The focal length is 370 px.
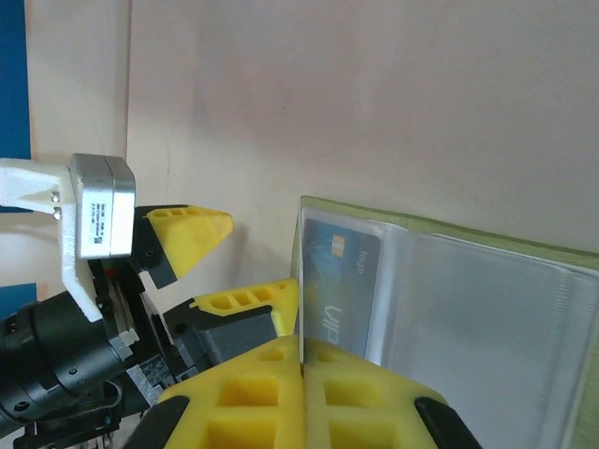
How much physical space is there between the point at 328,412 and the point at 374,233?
0.466 ft

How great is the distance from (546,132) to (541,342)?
3.04 inches

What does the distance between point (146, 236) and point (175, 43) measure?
0.262 metres

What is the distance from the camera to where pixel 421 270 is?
17.4cm

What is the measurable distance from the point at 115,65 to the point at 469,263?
632 mm

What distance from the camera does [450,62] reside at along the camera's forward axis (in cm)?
15.8

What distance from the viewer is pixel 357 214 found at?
20.4 cm

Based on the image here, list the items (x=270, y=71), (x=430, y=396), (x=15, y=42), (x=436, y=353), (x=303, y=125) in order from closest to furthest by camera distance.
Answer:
1. (x=430, y=396)
2. (x=436, y=353)
3. (x=303, y=125)
4. (x=270, y=71)
5. (x=15, y=42)

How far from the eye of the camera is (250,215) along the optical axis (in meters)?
0.296

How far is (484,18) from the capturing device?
0.481ft

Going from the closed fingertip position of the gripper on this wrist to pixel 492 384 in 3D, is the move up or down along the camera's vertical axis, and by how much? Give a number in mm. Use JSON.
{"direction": "down", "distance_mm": 32}

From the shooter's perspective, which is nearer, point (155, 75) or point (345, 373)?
point (345, 373)

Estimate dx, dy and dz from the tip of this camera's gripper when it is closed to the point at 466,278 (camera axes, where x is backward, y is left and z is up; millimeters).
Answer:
(-62, -71, 11)

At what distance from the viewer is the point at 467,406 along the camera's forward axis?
0.158 m

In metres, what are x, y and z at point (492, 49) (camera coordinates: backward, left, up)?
(-0.145, -0.077, 0.070)

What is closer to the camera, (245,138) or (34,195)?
(34,195)

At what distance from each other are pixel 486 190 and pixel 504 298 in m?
0.044

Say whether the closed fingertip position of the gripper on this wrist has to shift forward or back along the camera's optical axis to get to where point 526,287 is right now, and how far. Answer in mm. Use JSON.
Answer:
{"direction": "forward", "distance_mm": 44}

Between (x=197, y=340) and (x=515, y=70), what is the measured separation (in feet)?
0.579

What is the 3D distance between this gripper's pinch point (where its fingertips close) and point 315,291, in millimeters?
142

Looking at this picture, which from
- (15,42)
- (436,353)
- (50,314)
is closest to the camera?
(436,353)

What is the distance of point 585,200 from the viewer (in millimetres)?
123

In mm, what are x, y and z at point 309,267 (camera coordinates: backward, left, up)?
(-239, -8, -28)

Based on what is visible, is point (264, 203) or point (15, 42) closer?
point (264, 203)

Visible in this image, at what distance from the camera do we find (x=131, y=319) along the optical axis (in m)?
0.189

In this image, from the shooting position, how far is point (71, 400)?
196mm

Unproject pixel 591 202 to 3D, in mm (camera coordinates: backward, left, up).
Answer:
(-122, -98, 7)
